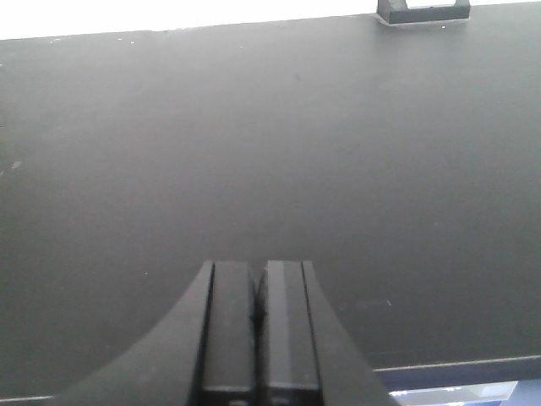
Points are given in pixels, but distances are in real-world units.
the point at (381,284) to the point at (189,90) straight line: 40 cm
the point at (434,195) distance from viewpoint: 36 cm
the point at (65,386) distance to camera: 24 cm
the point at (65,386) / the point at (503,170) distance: 38 cm
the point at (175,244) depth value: 33 cm
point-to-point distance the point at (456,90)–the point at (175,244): 40 cm
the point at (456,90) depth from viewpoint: 52 cm
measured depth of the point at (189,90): 58 cm
